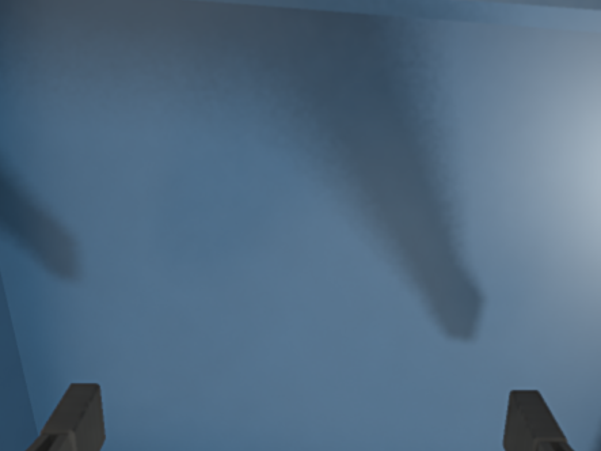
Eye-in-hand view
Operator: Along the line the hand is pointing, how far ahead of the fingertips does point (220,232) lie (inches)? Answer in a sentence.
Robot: Only counting the approach direction, point (220,232) is forward of the fingertip plane by 1.0 inches.
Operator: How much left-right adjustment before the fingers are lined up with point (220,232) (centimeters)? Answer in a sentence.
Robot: I need to move sideways to line up with point (220,232), and the move is 1.9 centimeters to the left.
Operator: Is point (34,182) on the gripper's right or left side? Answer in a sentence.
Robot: Relative to the end effector, point (34,182) falls on the left.
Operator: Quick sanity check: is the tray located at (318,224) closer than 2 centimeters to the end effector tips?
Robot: no
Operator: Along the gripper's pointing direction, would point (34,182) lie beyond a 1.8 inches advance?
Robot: no
